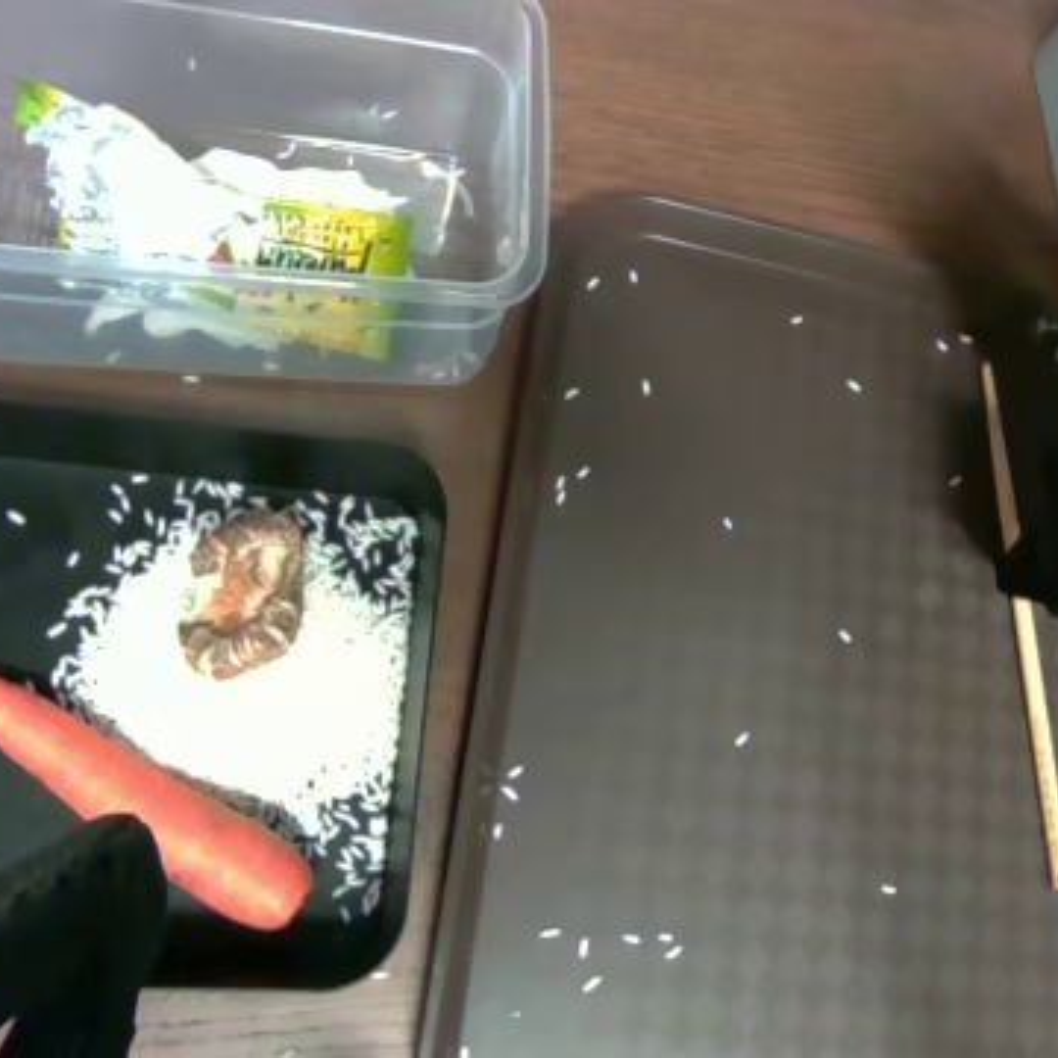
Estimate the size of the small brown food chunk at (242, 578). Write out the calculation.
Real span ≈ 5.9 cm
Edges: (238, 675), (246, 513)
Span in the image = √((246 - 238)² + (675 - 513)²) = 162 px
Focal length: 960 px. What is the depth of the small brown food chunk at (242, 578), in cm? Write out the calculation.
Depth = focal length · real span / span in the image = 960 · 5.9 / 162 = 35.0 cm
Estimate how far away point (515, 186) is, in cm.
34.8
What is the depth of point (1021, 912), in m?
0.399
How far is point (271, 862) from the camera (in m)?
0.320
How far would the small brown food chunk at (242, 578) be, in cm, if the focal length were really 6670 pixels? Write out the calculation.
Depth = focal length · real span / span in the image = 6670 · 5.9 / 162 = 242.9 cm
